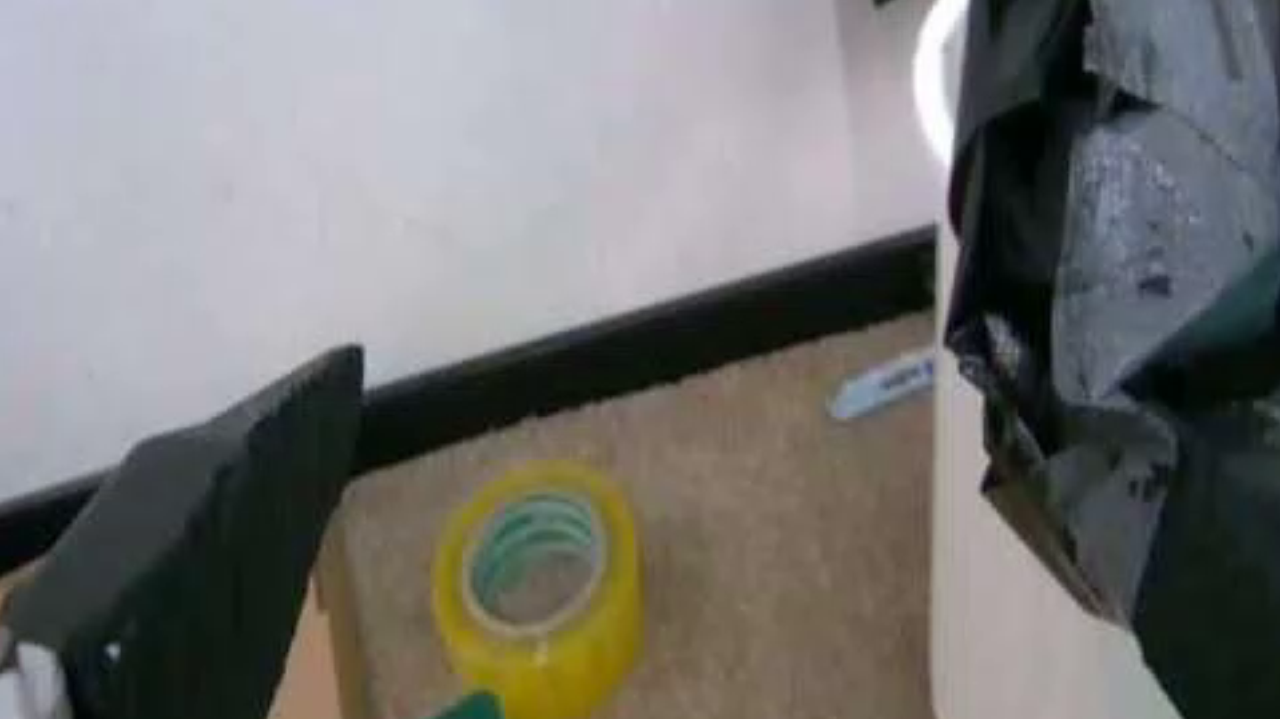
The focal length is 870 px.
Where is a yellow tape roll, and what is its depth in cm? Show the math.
Location: (554, 666)
Edge pixels: (433, 604), (638, 591)
Apparent span = √((638 - 433)² + (604 - 591)²) = 205 px
True span ≈ 11.8 cm
Distance = focal length × true span / apparent span = 870 × 11.8 / 205 = 50.1 cm
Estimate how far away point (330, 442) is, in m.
0.114
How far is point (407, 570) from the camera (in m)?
0.566
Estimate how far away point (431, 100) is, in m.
0.511
